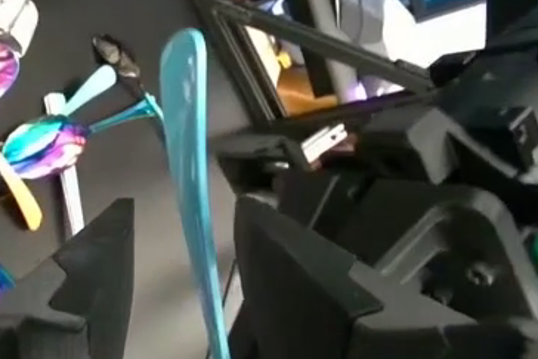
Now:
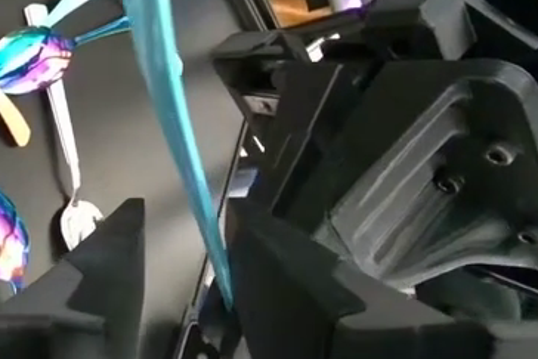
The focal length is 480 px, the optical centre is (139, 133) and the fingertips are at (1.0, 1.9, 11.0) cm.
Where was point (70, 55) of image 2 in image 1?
[84, 142]
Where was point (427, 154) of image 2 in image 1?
[416, 267]
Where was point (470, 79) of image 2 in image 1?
[450, 203]
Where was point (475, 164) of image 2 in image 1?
[460, 281]
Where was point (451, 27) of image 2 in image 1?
[435, 152]
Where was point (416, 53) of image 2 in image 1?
[405, 171]
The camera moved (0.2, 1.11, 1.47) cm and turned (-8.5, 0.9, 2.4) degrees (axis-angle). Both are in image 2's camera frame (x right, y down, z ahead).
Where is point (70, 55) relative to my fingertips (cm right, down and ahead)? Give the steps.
Same point in image 1: (84, 142)
Lens distortion: small
Corrected for the turn = (84, 142) rotated by (8.5, -0.9, -2.4) degrees = (75, 73)
Parallax in y = 73 − 55 = 18 px
Pixels from centre = 73 − 133 = -60 px
Depth = (focal length × move down − pixels from centre × move ahead) ÷ parallax = (480 × 1.11 − (-60) × 1.47) ÷ 18 = (532.8 − (-88.2)) ÷ 18 = 621 ÷ 18 = 34.5 cm
Right of the camera = (x − centre x) × depth ÷ focal length = (70 − 139) × 34.5 ÷ 480 = -5.0 cm
Down from the camera = (y − centre y) × depth ÷ focal length = (55 − 133) × 34.5 ÷ 480 = -5.6 cm
From the fingertips = (right, down, depth) − fingertips = (-5.0, -5.6, 34.5) − (1.0, 1.9, 11.0) = (-6.0, -7.5, 23.5) cm
Between the fingers? no
